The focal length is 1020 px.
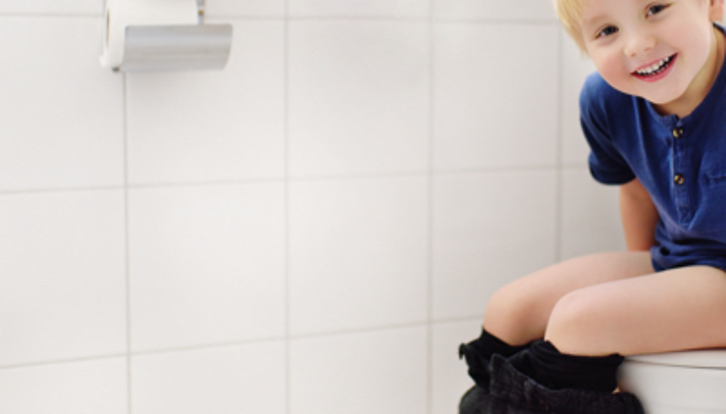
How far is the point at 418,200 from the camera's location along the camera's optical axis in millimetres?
1365

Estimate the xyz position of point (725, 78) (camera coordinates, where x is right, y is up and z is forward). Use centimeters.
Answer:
(37, 13, 102)

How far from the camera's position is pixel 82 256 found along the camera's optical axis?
48.8 inches

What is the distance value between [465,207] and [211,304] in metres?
0.36

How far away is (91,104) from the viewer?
122 centimetres

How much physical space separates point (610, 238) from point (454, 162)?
0.28 metres

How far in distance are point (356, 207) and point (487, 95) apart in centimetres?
24

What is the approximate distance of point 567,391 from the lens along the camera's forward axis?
938mm

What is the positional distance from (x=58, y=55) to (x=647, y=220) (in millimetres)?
723

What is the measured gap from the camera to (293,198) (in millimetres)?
1309

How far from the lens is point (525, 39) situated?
139 cm

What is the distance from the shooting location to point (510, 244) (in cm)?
142

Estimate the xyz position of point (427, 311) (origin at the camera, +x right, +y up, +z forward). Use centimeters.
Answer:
(9, -14, 139)

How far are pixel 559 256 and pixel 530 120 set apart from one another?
0.20m

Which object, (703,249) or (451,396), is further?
(451,396)

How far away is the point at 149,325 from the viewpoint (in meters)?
1.27

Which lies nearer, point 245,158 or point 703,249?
point 703,249

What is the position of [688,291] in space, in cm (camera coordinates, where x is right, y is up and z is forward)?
(32, -8, 98)

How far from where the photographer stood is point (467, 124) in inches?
54.2

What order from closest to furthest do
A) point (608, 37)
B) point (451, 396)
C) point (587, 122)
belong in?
point (608, 37) < point (587, 122) < point (451, 396)

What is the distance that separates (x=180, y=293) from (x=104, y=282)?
0.30ft

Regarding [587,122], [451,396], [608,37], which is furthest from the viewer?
[451,396]

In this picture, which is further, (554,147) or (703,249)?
(554,147)
